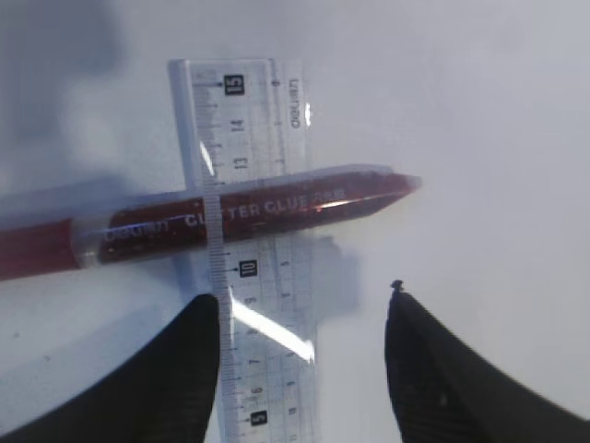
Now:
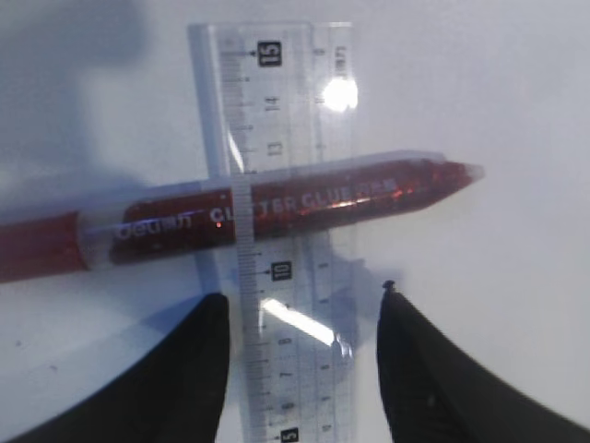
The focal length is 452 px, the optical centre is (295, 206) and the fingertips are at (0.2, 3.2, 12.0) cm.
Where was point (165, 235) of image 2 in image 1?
[146, 238]
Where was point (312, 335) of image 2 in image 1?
[276, 325]
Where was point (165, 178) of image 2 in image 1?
[147, 189]
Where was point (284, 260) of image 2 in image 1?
[250, 259]
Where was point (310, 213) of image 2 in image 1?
[272, 218]
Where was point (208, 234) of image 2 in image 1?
[183, 237]
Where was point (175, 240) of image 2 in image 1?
[155, 242]
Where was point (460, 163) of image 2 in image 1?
[402, 175]
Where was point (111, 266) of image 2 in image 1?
[99, 265]
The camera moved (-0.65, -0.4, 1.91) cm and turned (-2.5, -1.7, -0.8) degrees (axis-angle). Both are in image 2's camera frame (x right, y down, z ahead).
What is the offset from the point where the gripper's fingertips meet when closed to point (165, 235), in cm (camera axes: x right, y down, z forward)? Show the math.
In image 1: (146, 238)
Lens distortion: small
With the camera's turn undone = (146, 238) rotated by (2.5, 1.7, 0.8) degrees = (161, 216)
Disparity in y = 216 − 235 = -19 px
Pixels from centre = 216 − 206 = 10 px
Depth = (focal length × move down − pixels from centre × move ahead) / disparity = (452 × (-0.4) − 10 × 1.91) / (-19) = (-180.8 − 19.1) / (-19) = -199.9 / (-19) = 10.5 cm
Right of the camera = (x − centre x) × depth / focal length = (165 − 295) × 10.5 / 452 = -3.0 cm
Down from the camera = (y − centre y) × depth / focal length = (235 − 206) × 10.5 / 452 = 0.7 cm
From the fingertips = (right, down, depth) − fingertips = (-3.0, 0.7, 10.5) − (0.2, 3.2, 12.0) = (-3.2, -2.5, -1.5) cm
If I closed now, would that point be between the fingertips? no
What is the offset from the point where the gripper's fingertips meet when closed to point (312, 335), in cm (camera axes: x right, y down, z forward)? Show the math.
In image 1: (276, 325)
Lens distortion: small
With the camera's turn undone = (276, 325) rotated by (2.5, 1.7, 0.8) degrees = (288, 304)
Disparity in y = 304 − 335 = -31 px
Pixels from centre = 304 − 206 = 98 px
Depth = (focal length × move down − pixels from centre × move ahead) / disparity = (452 × (-0.4) − 98 × 1.91) / (-31) = (-180.8 − 187.18) / (-31) = -367.98 / (-31) = 11.9 cm
Right of the camera = (x − centre x) × depth / focal length = (312 − 295) × 11.9 / 452 = 0.4 cm
Down from the camera = (y − centre y) × depth / focal length = (335 − 206) × 11.9 / 452 = 3.4 cm
From the fingertips = (right, down, depth) − fingertips = (0.4, 3.4, 11.9) − (0.2, 3.2, 12.0) = (0.2, 0.2, -0.1) cm
If I closed now, would that point be between the fingertips? yes
